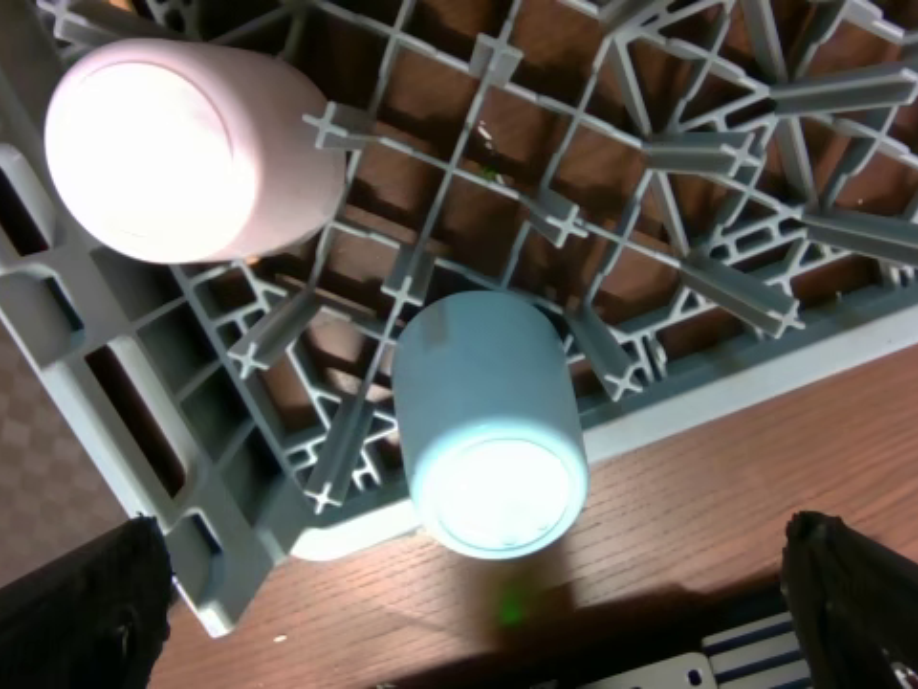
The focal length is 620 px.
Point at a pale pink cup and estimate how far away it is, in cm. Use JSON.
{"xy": [194, 178], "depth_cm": 16.1}
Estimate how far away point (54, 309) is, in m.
0.199
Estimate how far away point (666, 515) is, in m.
0.319
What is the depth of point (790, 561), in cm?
9.4
